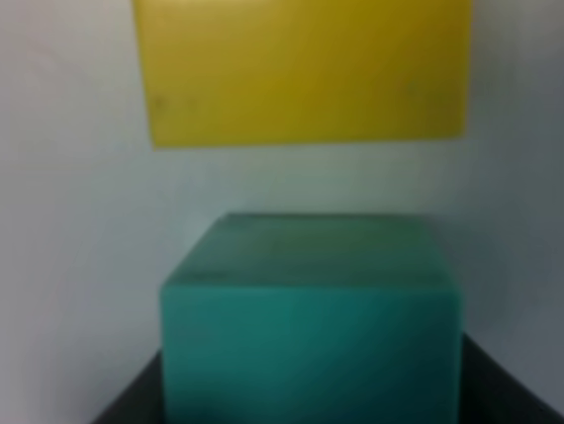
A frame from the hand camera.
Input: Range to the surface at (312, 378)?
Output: 3.7 in
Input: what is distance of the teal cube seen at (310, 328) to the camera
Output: 3.6 in
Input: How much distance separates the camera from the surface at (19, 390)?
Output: 5.3 in
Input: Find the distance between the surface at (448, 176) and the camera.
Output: 4.5 in
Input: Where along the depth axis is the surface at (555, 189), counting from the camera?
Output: 4.5 in
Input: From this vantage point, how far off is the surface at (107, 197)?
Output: 4.6 in
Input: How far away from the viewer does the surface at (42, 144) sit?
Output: 4.5 in
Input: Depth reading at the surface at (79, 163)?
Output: 4.6 in
